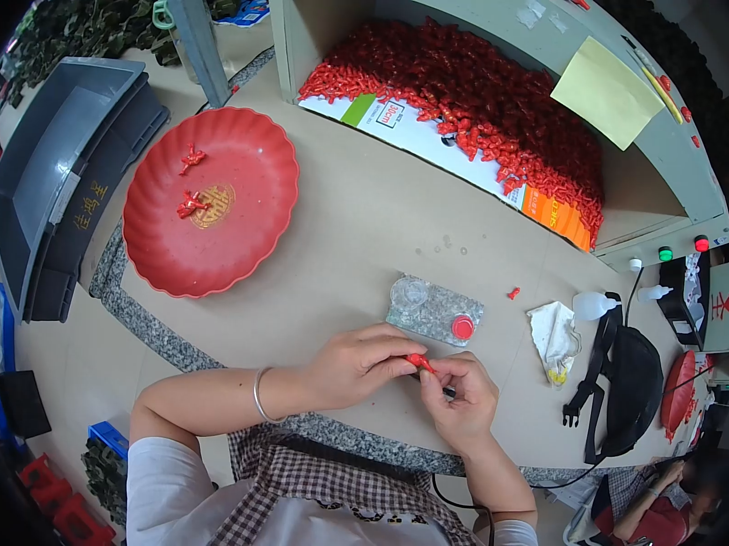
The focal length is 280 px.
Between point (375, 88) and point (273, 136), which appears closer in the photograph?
point (273, 136)

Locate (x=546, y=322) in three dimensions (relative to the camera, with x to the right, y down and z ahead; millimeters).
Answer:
(272, 79, 355)

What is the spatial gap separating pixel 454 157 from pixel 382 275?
0.663ft

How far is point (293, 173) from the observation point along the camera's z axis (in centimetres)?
30.0

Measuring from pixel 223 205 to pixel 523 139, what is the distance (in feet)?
1.549

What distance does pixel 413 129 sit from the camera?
14.38 inches

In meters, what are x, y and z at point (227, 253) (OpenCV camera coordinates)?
(-0.174, -0.022, 0.325)

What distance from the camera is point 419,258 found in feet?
1.148

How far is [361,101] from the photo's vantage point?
1.188ft

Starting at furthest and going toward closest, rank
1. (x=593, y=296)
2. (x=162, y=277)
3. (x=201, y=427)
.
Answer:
(x=593, y=296), (x=162, y=277), (x=201, y=427)

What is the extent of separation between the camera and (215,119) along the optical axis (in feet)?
1.020

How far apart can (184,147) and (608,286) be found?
2.542ft

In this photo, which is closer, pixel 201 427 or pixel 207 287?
pixel 201 427

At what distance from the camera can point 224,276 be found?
1.025 ft

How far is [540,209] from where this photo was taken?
14.80 inches

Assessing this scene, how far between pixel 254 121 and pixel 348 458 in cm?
47.6

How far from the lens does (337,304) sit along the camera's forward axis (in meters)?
0.327

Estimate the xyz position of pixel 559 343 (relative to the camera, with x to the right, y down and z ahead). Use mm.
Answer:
(296, 114, 346)

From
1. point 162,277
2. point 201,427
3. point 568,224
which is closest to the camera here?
point 201,427

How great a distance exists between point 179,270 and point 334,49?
420mm

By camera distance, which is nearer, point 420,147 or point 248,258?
point 248,258

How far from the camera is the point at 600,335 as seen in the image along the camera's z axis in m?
0.373

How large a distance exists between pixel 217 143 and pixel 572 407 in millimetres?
694
